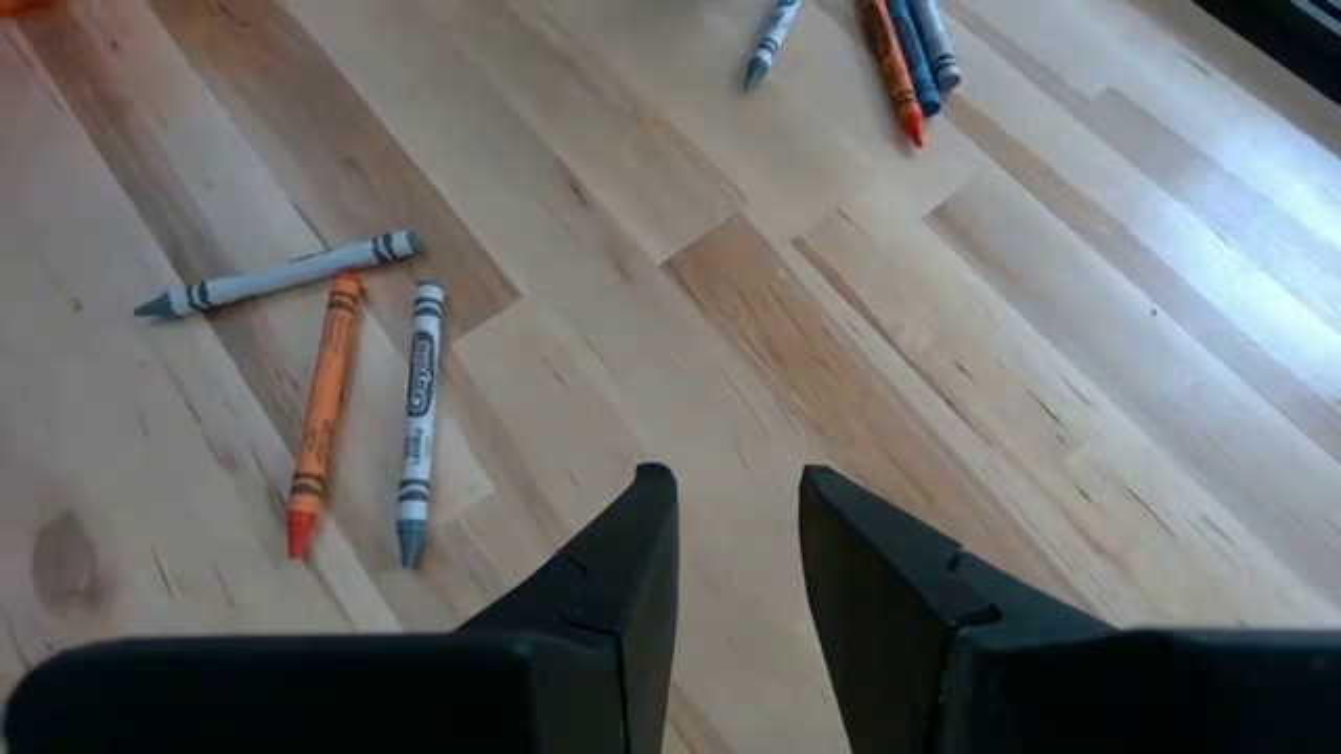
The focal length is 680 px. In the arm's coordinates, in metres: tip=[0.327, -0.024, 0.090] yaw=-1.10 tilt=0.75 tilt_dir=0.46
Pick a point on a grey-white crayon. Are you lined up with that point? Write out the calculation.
Grey-white crayon: at (202, 296)
Going straight down, the gripper lands at: (716, 568)
Offset right in the picture ~ -0.169 m
Offset up in the picture ~ 0.085 m
Picture right, in the arm's axes = (cos(yaw), sin(yaw)) = (cos(-1.10), sin(-1.10)) = (0.454, -0.891)
Picture up, in the arm's axes = (-sin(yaw), cos(yaw)) = (0.891, 0.454)
Move = offset right * picture right + offset up * picture up = -0.169 * (0.454, -0.891) + 0.085 * (0.891, 0.454) = (-0.001, 0.189) m
Target = tip + move = (0.327, -0.024) + (-0.001, 0.189) = (0.326, 0.165) m
Distance to move = sqrt((-0.001)**2 + 0.189**2) = 0.189 m
Lined up (within 0.02 m)? 0.189 >= 0.02, so no
